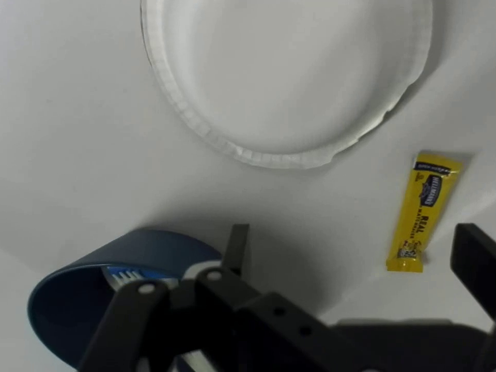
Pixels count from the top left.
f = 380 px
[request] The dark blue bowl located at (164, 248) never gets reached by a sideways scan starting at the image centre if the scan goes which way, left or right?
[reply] right
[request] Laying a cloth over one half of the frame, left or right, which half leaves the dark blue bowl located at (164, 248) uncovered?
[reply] right
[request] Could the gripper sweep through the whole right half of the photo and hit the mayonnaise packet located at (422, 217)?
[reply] yes
